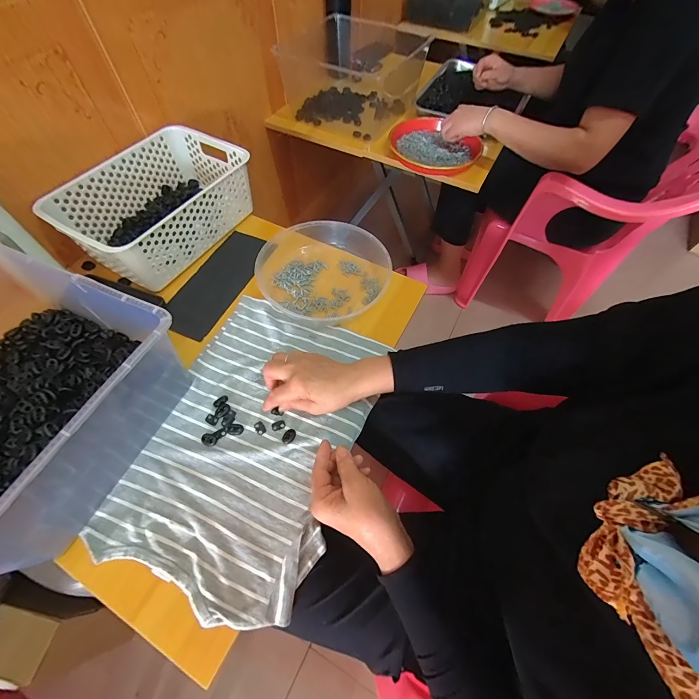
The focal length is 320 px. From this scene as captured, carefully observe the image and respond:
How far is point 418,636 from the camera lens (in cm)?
29.9

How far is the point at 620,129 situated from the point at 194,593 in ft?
3.293

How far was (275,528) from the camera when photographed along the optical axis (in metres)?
0.387

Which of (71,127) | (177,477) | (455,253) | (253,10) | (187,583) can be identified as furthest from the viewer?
(455,253)

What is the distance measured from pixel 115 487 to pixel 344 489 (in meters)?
0.296

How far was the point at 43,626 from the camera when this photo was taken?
21.34 inches

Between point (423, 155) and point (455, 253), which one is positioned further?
point (455, 253)

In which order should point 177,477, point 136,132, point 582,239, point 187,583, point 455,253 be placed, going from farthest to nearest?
1. point 455,253
2. point 582,239
3. point 136,132
4. point 177,477
5. point 187,583

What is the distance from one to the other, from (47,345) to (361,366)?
0.447 m

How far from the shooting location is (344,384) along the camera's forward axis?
1.342 feet

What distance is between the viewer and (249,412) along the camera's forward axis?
1.508ft

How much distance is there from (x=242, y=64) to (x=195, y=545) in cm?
99.2

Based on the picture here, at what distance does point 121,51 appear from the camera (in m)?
0.539

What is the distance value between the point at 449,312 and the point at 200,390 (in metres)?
0.940

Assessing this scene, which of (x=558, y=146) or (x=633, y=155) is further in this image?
(x=633, y=155)

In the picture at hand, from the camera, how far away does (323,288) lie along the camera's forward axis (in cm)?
57.8

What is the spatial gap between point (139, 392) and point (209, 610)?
29.0 cm

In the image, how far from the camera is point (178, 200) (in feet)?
2.205

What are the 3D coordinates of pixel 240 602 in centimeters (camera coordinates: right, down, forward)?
(-11.6, 27.2, 34.8)

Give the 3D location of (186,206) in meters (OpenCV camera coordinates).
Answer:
(-0.266, -0.234, 0.530)

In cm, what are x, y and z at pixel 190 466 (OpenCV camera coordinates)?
(-20.7, 15.2, 42.1)

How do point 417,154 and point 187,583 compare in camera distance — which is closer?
point 187,583

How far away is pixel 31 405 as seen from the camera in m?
0.415
